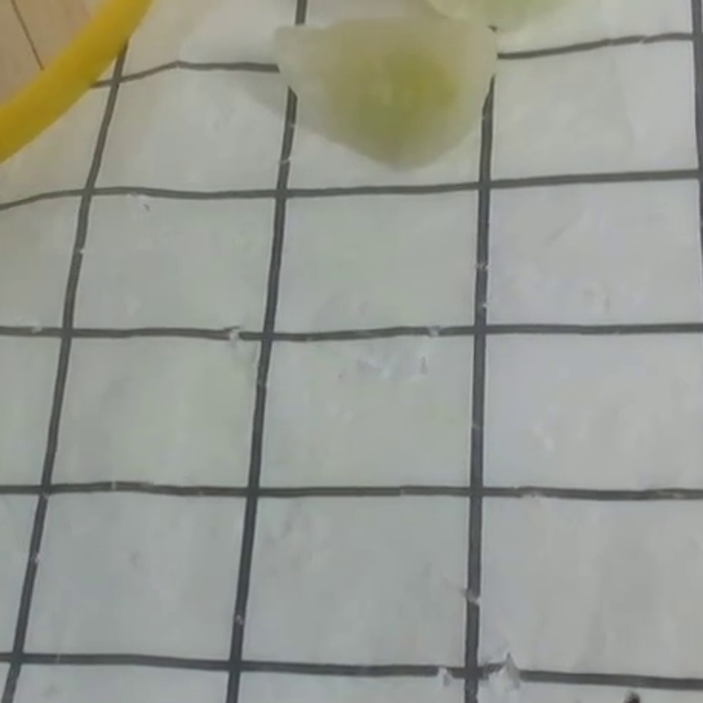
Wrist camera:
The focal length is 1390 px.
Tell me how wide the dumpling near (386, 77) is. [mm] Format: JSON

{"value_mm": 33}

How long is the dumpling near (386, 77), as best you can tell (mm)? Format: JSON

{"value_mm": 47}

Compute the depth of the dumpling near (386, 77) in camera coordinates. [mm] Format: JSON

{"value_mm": 329}

